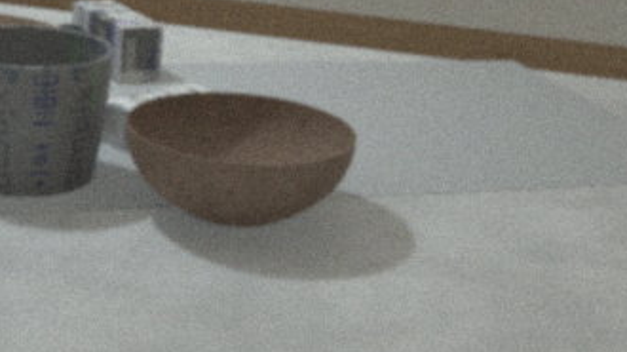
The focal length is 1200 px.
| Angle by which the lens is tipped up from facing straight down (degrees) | 70 |
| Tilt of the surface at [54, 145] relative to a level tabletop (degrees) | 83 |
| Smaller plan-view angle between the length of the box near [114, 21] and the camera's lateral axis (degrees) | 55 |
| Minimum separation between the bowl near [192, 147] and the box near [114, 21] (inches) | 8 |
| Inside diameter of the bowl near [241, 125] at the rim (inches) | 5 |
